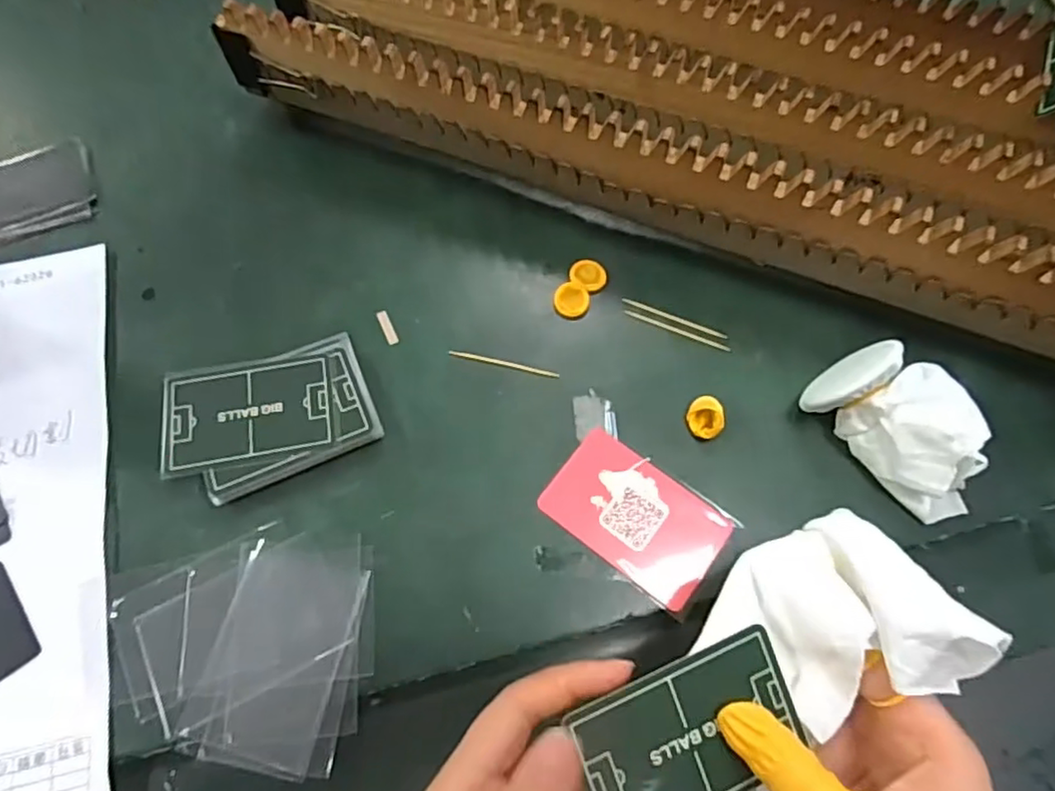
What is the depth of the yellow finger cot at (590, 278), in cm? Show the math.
Endpoints: (571, 264), (606, 285)
Actual size ≈ 2.3 cm
Size in the image = sqrt((606 - 571)^2 + (285 - 264)^2) = 41 px
Focal length ≈ 640 px
Depth = focal length * actual size / size in the image = 640 * 2.3 / 41 = 35.9 cm
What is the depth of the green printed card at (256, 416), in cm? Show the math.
Endpoints: (161, 428), (331, 402)
Actual size ≈ 8.8 cm
Size in the image = sqrt((331 - 161)^2 + (428 - 402)^2) = 172 px
Depth = focal length * actual size / size in the image = 640 * 8.8 / 172 = 32.7 cm
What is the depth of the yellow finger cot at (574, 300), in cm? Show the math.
Endpoints: (571, 281), (571, 320)
Actual size ≈ 2.2 cm
Size in the image = 320 - 281 = 39 px
Depth = focal length * actual size / size in the image = 640 * 2.2 / 39 = 36.1 cm
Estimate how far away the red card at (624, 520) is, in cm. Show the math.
Endpoints: (566, 459), (709, 570)
Actual size ≈ 9.0 cm
Size in the image = sqrt((709 - 566)^2 + (570 - 459)^2) = 181 px
Depth = focal length * actual size / size in the image = 640 * 9.0 / 181 = 31.8 cm
